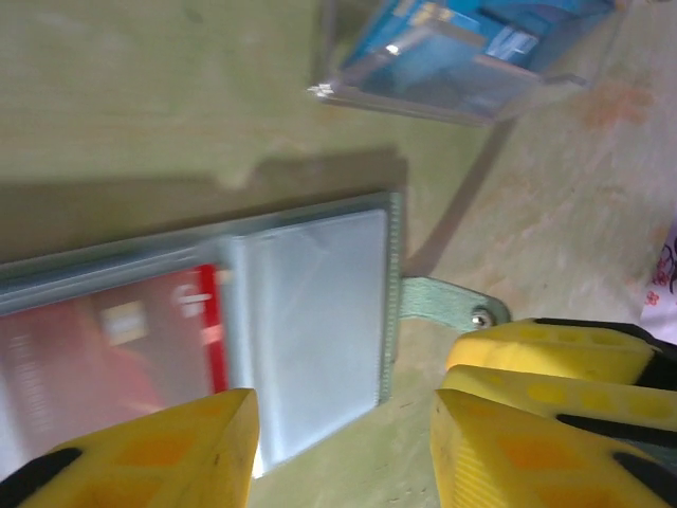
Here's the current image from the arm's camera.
The blue card at (455, 36) lies at roughly 10.9 cm from the camera.
From the viewpoint of this photo, the spot at (154, 268) is 10.7 cm away.
In this image, the depth of the spot at (307, 425) is roughly 16.6 cm.
The spot at (645, 320) lies at a distance from the blue card at (455, 36) of about 66.3 cm.
The range from the camera to the spot at (124, 87) is 10.0 cm.
